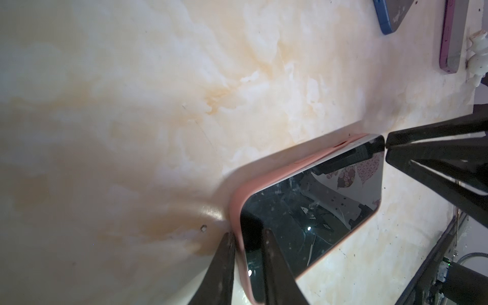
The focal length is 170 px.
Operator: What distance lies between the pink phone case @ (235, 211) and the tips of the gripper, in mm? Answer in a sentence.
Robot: The Euclidean distance from the gripper fingertips to the pink phone case @ (235, 211) is 19 mm.
